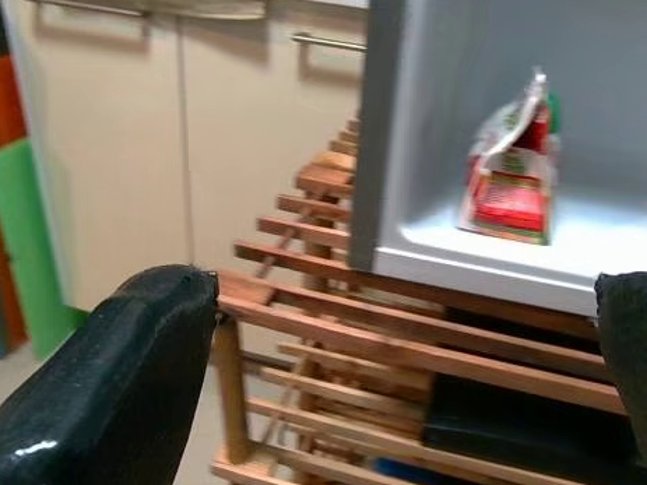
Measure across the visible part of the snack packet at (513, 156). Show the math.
Actual size ≈ 10.3 cm
Opposite edges: (504, 238), (521, 95)
Size in the image = √((521 - 504)² + (238 - 95)²) = 144 px
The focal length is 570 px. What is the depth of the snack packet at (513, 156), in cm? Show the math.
Depth = focal length · actual size / size in the image = 570 · 10.3 / 144 = 40.8 cm
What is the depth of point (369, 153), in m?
0.376
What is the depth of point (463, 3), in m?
0.471
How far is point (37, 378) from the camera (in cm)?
6.4
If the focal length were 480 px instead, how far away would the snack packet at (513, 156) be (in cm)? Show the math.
Depth = focal length · actual size / size in the image = 480 · 10.3 / 144 = 34.3 cm
